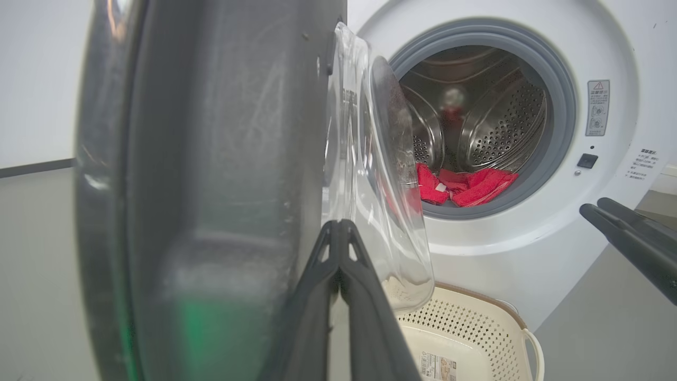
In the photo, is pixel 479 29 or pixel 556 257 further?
pixel 556 257

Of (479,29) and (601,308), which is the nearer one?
(479,29)

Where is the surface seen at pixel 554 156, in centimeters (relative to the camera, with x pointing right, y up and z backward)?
(34.6, 7.6, -40.3)

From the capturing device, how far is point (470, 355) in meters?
0.595

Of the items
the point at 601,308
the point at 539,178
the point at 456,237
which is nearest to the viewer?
the point at 539,178

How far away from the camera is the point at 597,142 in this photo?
1.228 ft

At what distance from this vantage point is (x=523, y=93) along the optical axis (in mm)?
651

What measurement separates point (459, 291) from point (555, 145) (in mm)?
353

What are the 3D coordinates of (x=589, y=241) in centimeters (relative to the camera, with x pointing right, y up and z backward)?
(44.1, -6.5, -43.6)

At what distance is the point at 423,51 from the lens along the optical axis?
39.0 cm

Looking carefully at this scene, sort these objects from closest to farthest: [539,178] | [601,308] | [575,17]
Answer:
[575,17]
[539,178]
[601,308]

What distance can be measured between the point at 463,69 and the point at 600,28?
399 mm

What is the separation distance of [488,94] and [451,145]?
17.0 cm

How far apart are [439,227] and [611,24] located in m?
0.396

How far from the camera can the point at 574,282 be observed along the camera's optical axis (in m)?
0.484

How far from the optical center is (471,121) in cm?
73.2

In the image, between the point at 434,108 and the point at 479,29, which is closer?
the point at 479,29

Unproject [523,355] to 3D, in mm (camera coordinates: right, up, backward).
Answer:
(355, -293, -479)

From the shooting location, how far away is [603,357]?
59.3cm

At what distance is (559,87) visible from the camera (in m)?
0.354

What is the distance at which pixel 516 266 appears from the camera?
20.05 inches

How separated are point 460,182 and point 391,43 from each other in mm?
335

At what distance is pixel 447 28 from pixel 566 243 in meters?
0.424
